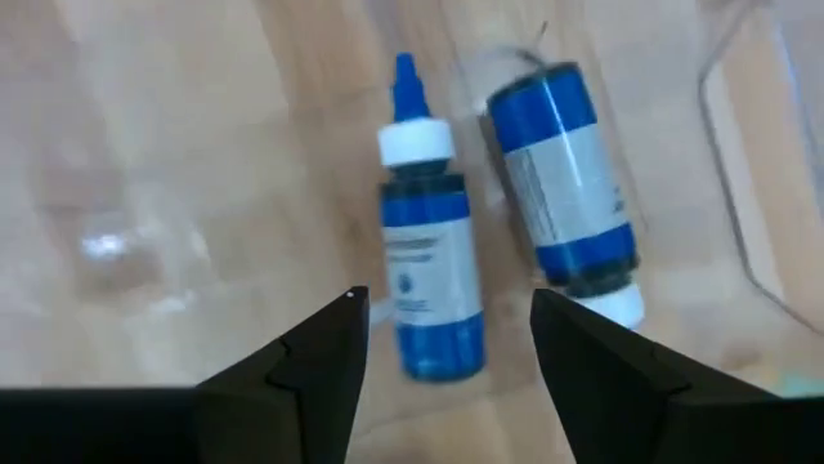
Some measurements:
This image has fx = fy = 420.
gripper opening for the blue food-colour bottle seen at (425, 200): 1.3 inches
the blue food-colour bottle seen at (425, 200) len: 5.2 inches
